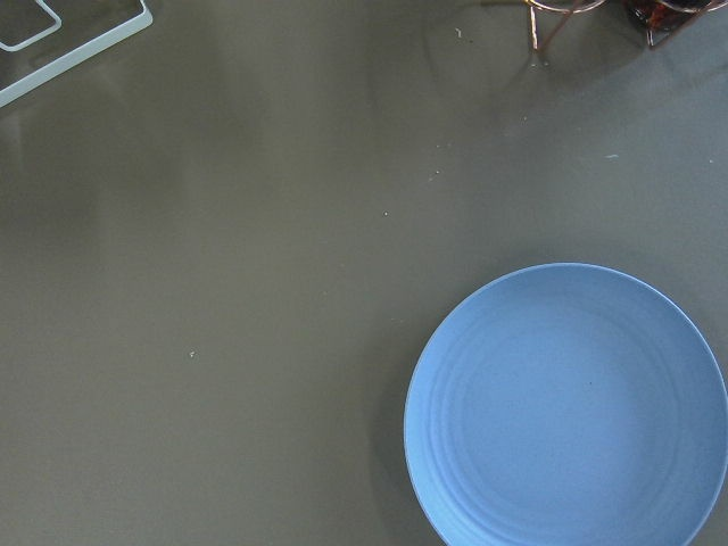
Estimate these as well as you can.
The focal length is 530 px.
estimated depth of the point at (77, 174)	38.3 cm
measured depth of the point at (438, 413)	37.6 cm
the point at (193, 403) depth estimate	37.8 cm
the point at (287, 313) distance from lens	38.3 cm
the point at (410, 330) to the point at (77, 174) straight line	26.6 cm
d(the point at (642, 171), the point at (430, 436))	25.3 cm
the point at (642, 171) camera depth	39.8 cm
